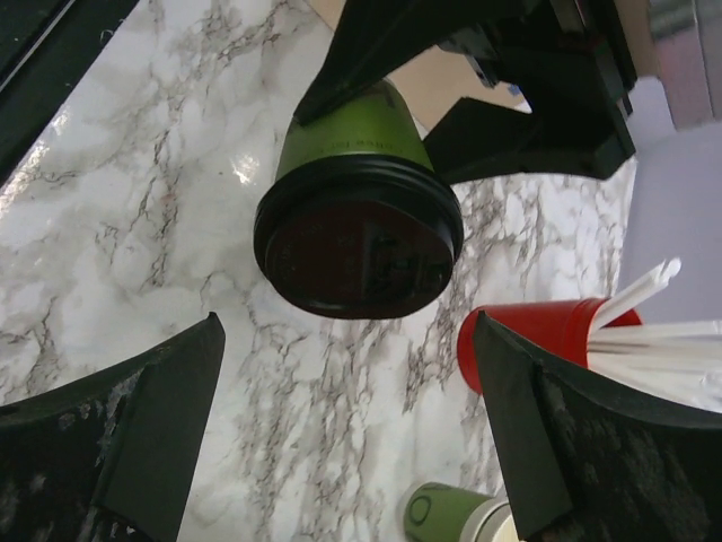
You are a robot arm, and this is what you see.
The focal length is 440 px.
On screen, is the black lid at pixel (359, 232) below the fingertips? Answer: No
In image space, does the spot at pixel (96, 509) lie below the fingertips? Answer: Yes
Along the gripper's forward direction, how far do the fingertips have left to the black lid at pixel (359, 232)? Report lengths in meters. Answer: Approx. 0.040 meters
